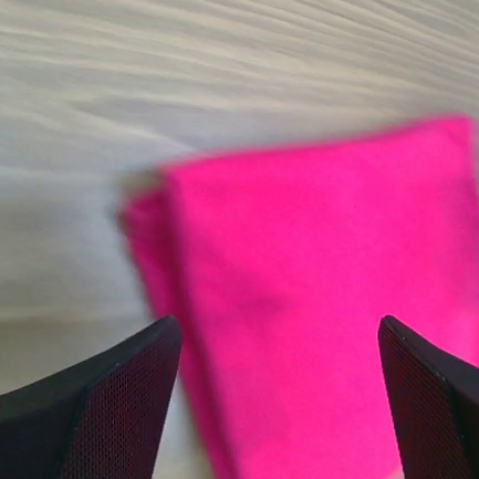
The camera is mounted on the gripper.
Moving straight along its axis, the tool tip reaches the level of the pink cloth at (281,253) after 8.5 centimeters.
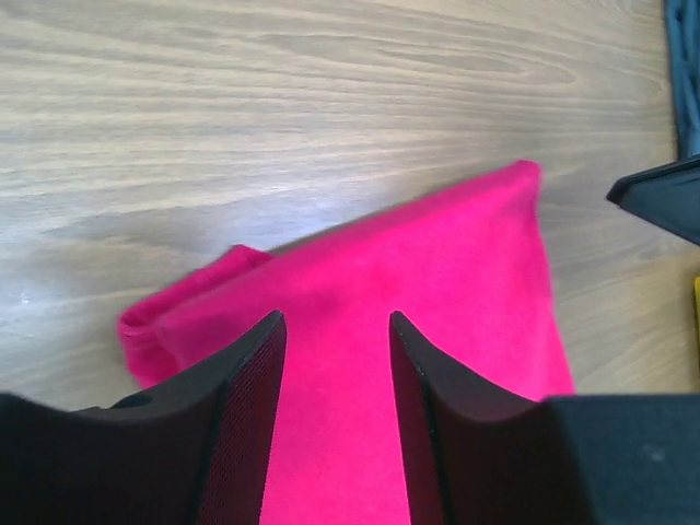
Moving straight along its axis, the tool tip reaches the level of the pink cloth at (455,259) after 10.0 centimeters.
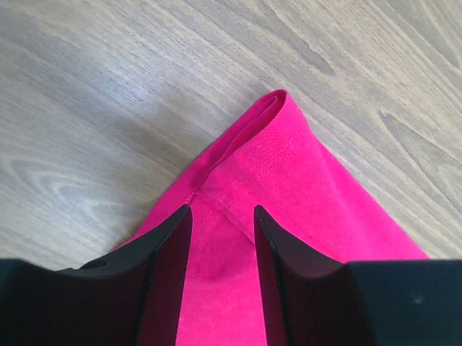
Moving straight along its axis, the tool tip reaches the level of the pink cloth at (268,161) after 4.7 centimeters.
